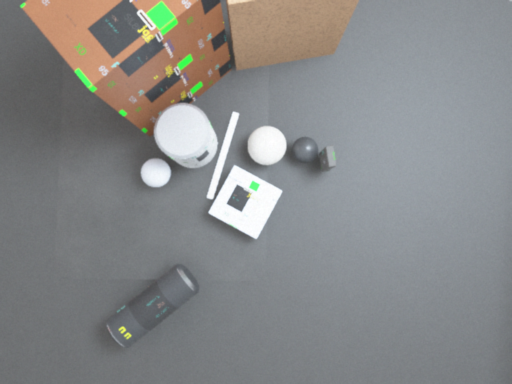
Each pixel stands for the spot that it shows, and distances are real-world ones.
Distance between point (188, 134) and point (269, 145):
120 millimeters
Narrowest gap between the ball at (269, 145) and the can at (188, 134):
48 millimeters
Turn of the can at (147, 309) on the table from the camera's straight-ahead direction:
53°
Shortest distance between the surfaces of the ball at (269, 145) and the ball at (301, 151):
10 millimeters
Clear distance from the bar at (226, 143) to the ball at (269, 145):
33 millimeters
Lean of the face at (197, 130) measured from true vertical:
90°
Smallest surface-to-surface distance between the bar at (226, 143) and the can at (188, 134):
7 millimeters
